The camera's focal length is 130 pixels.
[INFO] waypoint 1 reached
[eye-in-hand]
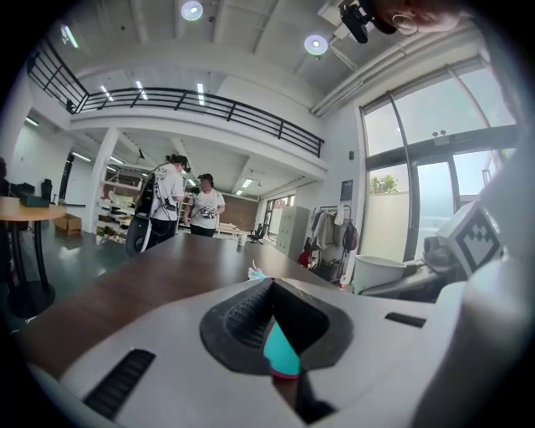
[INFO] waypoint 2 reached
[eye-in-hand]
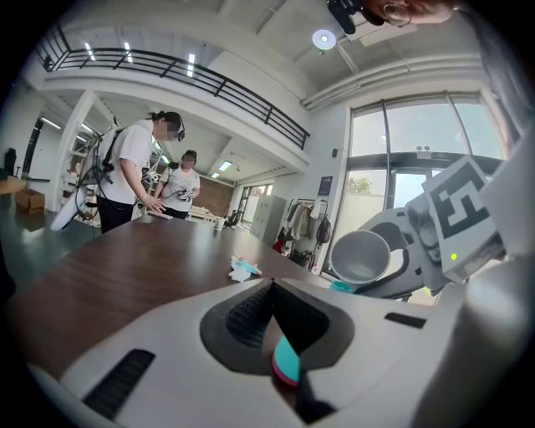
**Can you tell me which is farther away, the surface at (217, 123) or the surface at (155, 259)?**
The surface at (217, 123)

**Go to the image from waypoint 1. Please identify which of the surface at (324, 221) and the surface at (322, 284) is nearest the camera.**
The surface at (322, 284)

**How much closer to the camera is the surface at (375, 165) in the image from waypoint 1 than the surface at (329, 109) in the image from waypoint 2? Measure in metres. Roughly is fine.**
0.7 m

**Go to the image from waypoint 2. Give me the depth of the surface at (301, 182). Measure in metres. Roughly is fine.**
Roughly 3.1 m

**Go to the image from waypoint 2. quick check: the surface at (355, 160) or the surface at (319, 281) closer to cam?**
The surface at (319, 281)

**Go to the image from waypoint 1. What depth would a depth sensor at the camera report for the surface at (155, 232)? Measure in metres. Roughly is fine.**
Roughly 1.1 m

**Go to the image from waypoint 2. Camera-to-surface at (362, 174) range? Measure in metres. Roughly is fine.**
Roughly 2.3 m

